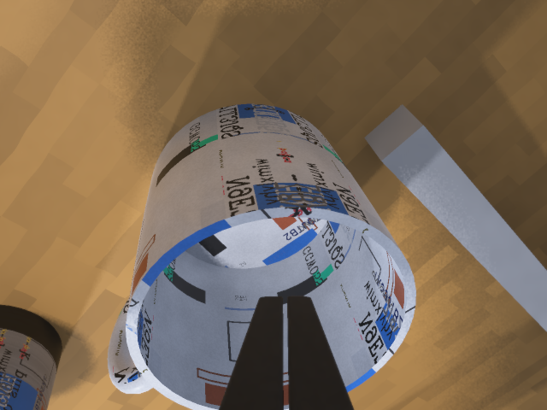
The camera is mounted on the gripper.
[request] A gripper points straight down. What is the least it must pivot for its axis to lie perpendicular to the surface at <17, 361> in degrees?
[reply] 90
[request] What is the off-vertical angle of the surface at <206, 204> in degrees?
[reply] 1
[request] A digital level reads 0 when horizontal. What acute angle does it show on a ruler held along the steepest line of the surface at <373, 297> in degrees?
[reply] 89
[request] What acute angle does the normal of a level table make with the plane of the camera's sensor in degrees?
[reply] 56
